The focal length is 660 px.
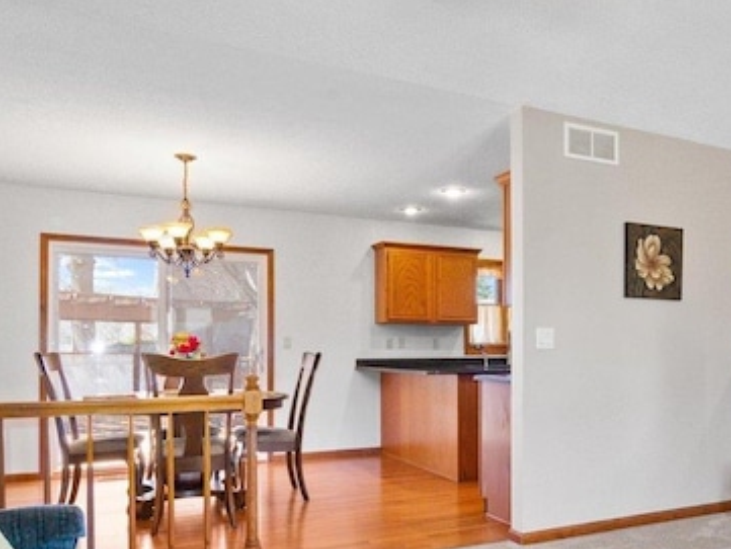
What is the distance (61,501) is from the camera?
418cm

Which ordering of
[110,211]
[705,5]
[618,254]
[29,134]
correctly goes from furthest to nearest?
[110,211] > [29,134] > [618,254] > [705,5]

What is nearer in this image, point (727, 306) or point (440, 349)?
point (727, 306)

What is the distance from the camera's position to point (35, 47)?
3401 millimetres

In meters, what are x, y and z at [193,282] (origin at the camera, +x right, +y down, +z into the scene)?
(-1.58, 0.10, 6.57)

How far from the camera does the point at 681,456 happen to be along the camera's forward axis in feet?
13.1

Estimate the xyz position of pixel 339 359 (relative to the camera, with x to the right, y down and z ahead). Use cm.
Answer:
(-24, 88, 679)

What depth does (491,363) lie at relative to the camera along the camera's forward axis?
22.1 ft

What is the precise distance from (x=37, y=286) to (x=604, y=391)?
15.7ft

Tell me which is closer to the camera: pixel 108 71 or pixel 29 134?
pixel 108 71

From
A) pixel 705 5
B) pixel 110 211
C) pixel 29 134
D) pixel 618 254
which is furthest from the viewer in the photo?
pixel 110 211

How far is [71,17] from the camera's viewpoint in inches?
122

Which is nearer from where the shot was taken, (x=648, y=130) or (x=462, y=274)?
(x=648, y=130)

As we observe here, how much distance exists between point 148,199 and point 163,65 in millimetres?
3064

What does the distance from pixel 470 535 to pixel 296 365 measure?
128 inches

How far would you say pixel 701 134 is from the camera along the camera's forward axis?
4.13 meters

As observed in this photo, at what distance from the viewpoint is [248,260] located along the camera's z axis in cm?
666

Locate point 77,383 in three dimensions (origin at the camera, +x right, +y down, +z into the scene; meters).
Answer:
(-2.46, 0.98, 6.13)

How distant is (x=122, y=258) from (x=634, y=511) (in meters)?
4.88

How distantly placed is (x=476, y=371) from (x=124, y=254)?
335cm

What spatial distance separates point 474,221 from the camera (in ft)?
23.3

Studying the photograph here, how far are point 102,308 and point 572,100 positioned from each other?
4509 millimetres

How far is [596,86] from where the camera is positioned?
3.69 meters
